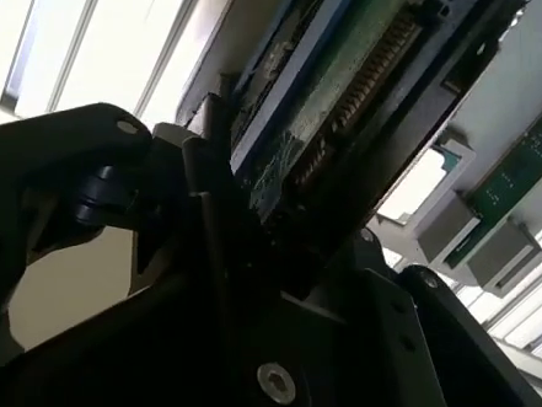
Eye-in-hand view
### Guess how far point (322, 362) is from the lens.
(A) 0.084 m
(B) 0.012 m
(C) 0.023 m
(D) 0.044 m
(A)

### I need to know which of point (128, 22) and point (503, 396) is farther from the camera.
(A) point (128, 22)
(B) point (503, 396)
(A)

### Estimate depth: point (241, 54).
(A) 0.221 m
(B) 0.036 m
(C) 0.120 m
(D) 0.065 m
(A)

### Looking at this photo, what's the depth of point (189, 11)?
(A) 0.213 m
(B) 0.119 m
(A)

